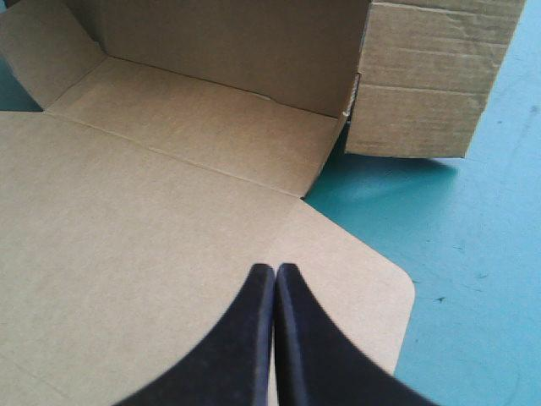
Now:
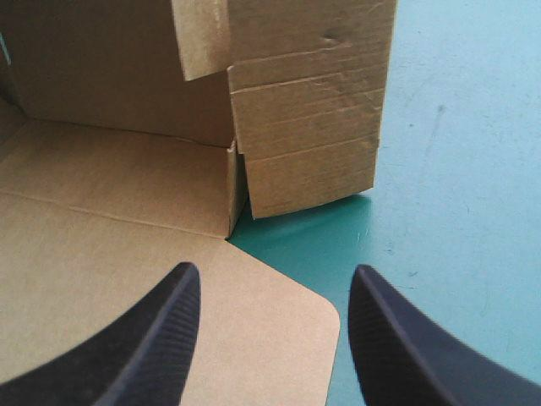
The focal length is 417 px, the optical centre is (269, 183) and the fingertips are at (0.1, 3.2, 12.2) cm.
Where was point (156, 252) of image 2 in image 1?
[233, 201]
